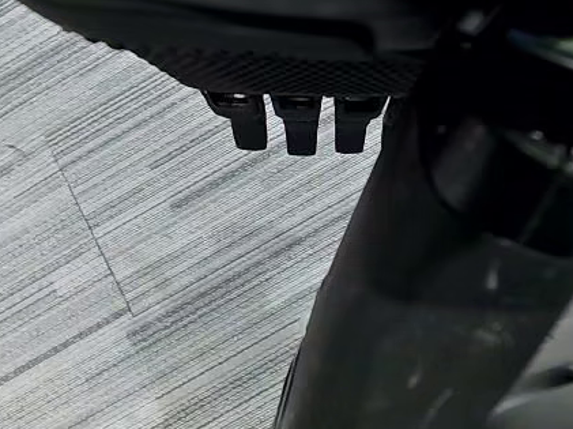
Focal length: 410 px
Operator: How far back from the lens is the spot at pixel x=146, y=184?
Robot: It's 63 cm away.
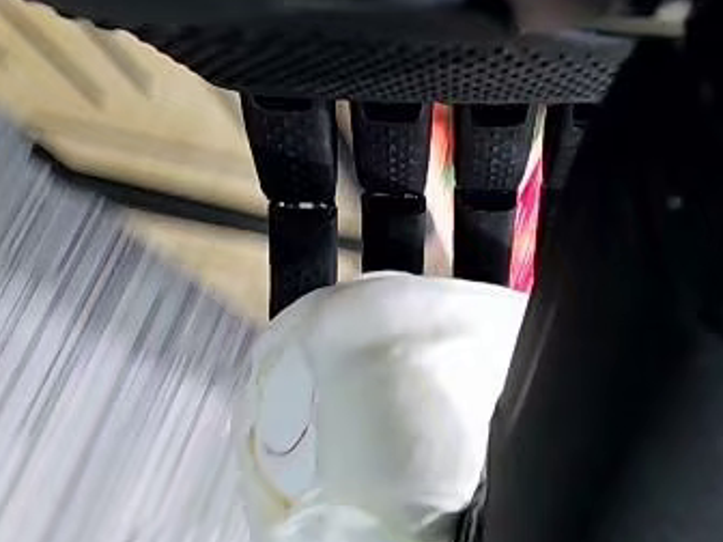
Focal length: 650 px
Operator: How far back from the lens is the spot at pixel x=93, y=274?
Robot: It's 108 cm away.
